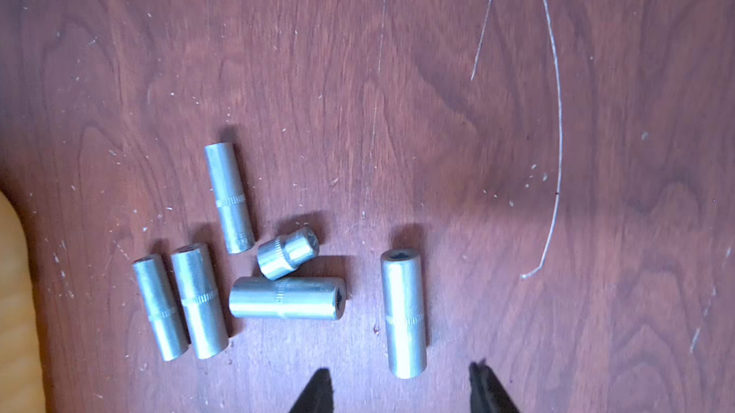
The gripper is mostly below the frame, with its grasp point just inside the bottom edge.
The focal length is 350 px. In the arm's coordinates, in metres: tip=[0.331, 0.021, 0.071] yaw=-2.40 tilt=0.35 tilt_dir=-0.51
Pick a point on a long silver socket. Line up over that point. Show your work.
Long silver socket: pixel (400, 261)
Spot straight below the gripper: (424, 309)
Gap right in the image: about -0.009 m
Gap up in the image: about 0.019 m
Image right, in the arm's axes = (cos(yaw), sin(yaw)) = (cos(-2.40), sin(-2.40)) = (-0.737, -0.675)
Image up, in the arm's axes = (-sin(yaw), cos(yaw)) = (0.675, -0.737)
Move = gap right * image right + gap up * image up = -0.009 * (-0.737, -0.675) + 0.019 * (0.675, -0.737) = (0.019, -0.008) m
Goal = tip + move = (0.331, 0.021) + (0.019, -0.008) = (0.350, 0.013) m
Length of the move = sqrt(0.019^2 + (-0.008)^2) = 0.021 m
Lined up to begin with (within 0.02 m)? 0.021 >= 0.02, so no
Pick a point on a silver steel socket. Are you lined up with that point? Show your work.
Silver steel socket: pixel (228, 188)
Spot straight below the gripper: (424, 309)
Gap right in the image: about -0.084 m
Gap up in the image: about 0.043 m
Image right, in the arm's axes = (cos(yaw), sin(yaw)) = (cos(-2.40), sin(-2.40)) = (-0.737, -0.675)
Image up, in the arm's axes = (-sin(yaw), cos(yaw)) = (0.675, -0.737)
Move = gap right * image right + gap up * image up = -0.084 * (-0.737, -0.675) + 0.043 * (0.675, -0.737) = (0.091, 0.025) m
Goal = tip + move = (0.331, 0.021) + (0.091, 0.025) = (0.422, 0.046) m
Length of the move = sqrt(0.091^2 + 0.025^2) = 0.094 m
Lined up (within 0.02 m)? 0.094 >= 0.02, so no
